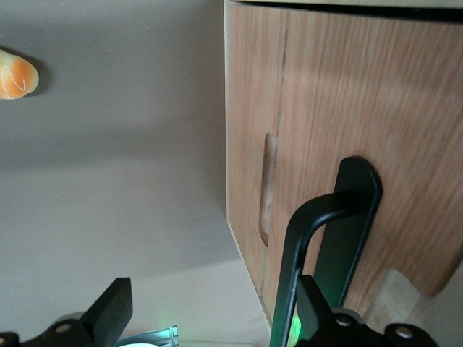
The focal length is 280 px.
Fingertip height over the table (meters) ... 0.245
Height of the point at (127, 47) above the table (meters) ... 0.000
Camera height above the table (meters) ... 0.354
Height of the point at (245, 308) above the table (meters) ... 0.000
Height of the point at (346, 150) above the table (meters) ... 0.246
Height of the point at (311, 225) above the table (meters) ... 0.268
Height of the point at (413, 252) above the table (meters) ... 0.298
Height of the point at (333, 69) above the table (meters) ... 0.222
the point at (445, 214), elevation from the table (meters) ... 0.302
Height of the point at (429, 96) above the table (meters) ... 0.280
